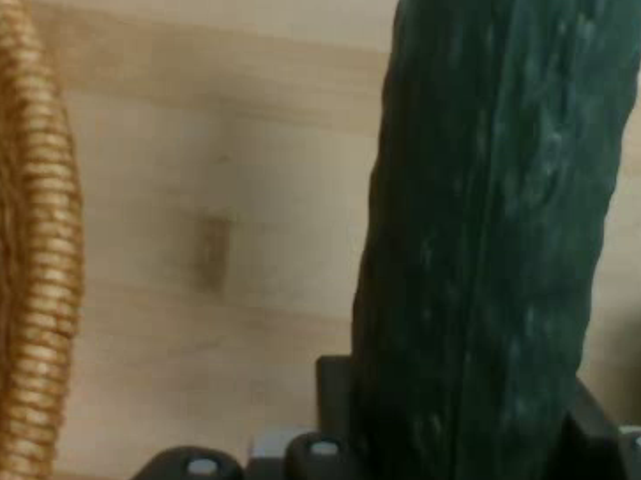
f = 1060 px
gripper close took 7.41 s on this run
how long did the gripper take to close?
The gripper took 7.41 s to close.

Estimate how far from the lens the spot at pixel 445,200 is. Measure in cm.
13.6cm

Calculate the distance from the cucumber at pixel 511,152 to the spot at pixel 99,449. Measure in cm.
15.8cm

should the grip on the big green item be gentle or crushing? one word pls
Gentle

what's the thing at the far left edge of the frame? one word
Basket

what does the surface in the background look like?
It's pale wood with visible grain and a darker brown mark.

